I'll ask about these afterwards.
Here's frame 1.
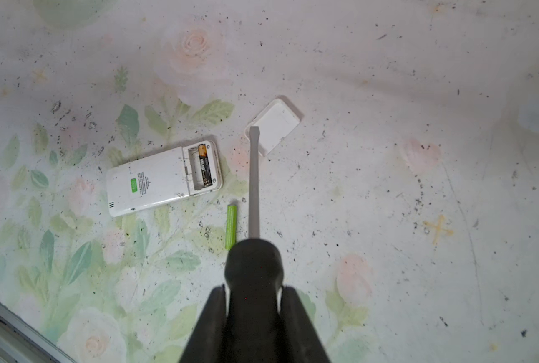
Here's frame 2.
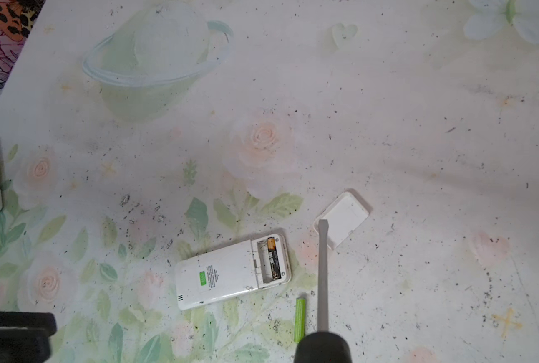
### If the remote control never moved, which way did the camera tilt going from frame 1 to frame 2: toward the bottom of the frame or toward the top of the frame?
toward the top of the frame

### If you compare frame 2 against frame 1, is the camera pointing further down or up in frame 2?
up

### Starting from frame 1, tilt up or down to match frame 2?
up

